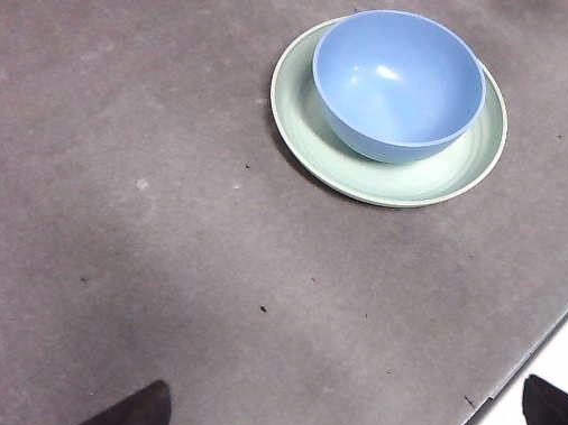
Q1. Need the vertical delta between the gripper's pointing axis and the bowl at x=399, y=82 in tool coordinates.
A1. Looking through the wrist camera, the vertical separation between the gripper's forward line and the bowl at x=399, y=82 is 2.7 in up.

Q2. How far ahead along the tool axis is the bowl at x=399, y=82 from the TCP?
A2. To be level with the bowl at x=399, y=82, the gripper must still advance 14.8 in.

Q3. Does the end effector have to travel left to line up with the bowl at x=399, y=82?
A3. No.

